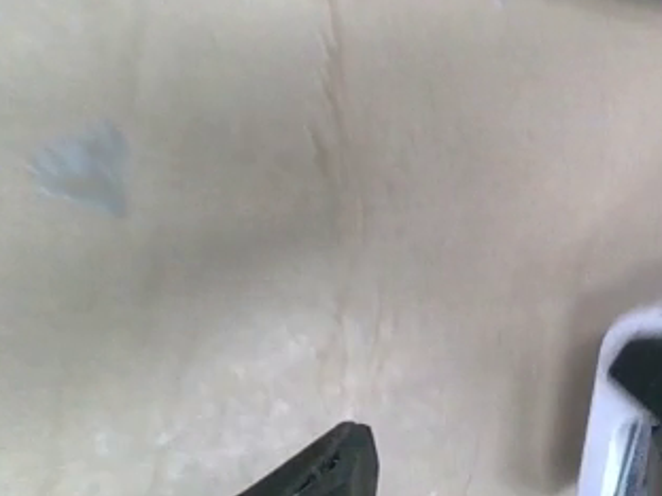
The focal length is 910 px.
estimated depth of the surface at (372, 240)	21.5 centimetres
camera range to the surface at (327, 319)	21.4 centimetres
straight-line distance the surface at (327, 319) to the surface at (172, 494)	5.0 centimetres
